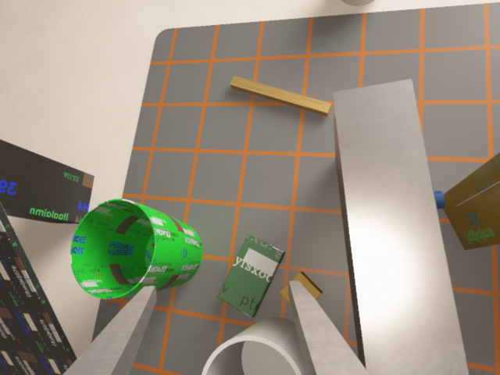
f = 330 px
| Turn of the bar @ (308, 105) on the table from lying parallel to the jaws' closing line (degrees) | 27 |
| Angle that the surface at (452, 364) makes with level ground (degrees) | 0 |
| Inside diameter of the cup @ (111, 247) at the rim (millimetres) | 72 |
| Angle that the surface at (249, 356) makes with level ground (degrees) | 0 |
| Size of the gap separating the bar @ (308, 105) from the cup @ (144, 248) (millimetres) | 157 |
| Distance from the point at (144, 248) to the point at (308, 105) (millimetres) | 224 |
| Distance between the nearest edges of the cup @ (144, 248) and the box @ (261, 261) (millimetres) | 33 |
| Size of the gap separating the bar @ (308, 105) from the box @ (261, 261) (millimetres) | 140 |
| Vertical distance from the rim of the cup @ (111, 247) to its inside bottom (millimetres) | 97 |
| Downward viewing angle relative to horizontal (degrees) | 70 |
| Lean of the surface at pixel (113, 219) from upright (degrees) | 2 |
